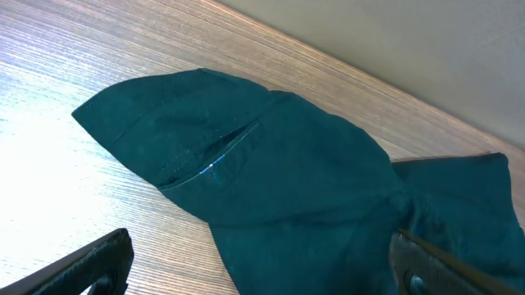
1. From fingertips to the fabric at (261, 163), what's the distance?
Measured from the fingertips, the fabric at (261, 163) is 148 mm away.
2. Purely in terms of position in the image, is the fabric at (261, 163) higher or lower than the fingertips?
In the image, the fabric at (261, 163) appears higher than the fingertips.
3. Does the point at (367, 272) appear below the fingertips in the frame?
Yes.
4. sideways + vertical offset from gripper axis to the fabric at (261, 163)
Aligning the claw with the fabric at (261, 163) in the gripper frame takes 1 mm to the left and 47 mm down.
